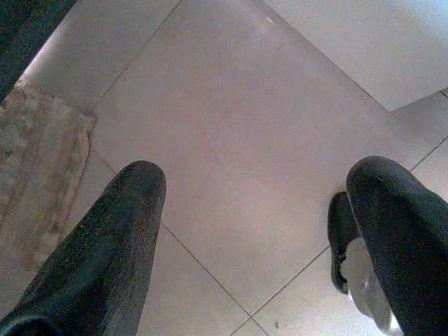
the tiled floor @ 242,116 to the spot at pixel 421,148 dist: 35 centimetres
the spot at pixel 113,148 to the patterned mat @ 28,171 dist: 19 centimetres
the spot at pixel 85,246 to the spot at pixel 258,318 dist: 68 centimetres
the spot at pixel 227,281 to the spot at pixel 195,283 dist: 7 centimetres
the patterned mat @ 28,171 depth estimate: 73 centimetres
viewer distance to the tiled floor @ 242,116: 65 centimetres
